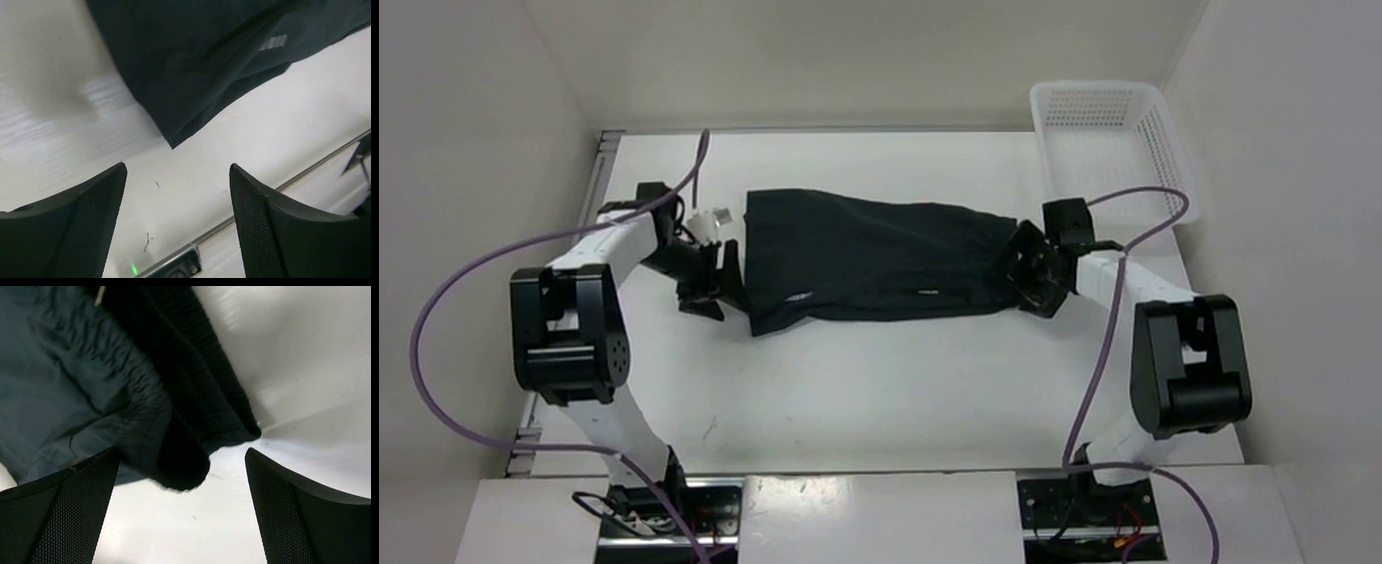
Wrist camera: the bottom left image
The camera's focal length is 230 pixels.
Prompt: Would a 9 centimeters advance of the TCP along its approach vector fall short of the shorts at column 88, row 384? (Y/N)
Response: N

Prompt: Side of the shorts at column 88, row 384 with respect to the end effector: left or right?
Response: Left

